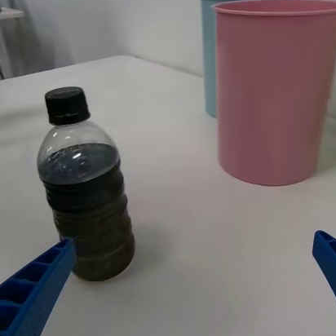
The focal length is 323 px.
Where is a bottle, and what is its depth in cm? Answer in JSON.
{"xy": [86, 200], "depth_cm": 25.9}
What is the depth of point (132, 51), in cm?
112.1
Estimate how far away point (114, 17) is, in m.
1.135
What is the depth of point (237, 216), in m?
0.385
